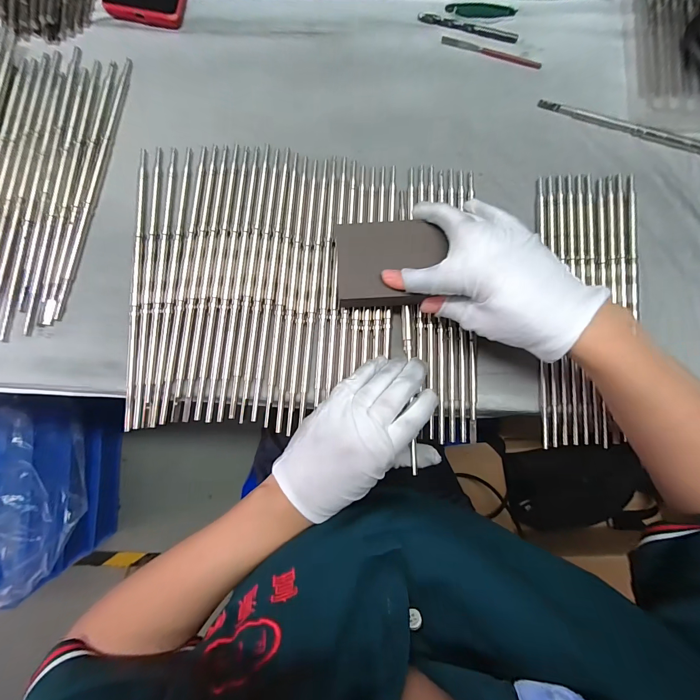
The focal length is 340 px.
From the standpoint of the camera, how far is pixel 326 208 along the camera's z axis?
12.87 inches

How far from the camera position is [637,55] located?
356 millimetres

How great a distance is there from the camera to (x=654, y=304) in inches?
13.07

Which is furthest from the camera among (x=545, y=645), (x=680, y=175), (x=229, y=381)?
(x=680, y=175)

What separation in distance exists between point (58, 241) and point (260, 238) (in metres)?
0.184

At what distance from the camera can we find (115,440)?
37.60 inches

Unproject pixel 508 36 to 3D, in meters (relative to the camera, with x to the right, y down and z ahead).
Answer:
(0.166, -0.330, 0.354)

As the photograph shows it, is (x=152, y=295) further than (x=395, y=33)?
No

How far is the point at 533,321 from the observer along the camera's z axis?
9.24 inches

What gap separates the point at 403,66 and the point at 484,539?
1.435ft

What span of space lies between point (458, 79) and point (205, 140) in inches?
10.41

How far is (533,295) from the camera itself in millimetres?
233

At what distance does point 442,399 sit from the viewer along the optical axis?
0.316 m

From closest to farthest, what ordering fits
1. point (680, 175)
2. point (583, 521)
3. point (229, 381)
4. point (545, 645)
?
point (545, 645) → point (229, 381) → point (680, 175) → point (583, 521)

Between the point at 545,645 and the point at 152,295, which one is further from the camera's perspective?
the point at 152,295

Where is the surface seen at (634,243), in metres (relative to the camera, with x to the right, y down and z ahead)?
(0.284, -0.107, 0.336)

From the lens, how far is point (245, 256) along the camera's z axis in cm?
31.8

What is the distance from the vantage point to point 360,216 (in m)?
0.328

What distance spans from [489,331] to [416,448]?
11.2 centimetres

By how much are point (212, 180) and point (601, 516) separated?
82.6cm

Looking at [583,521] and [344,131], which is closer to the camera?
[344,131]

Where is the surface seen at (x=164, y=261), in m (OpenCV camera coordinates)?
(-0.172, -0.082, 0.312)

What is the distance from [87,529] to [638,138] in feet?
4.268
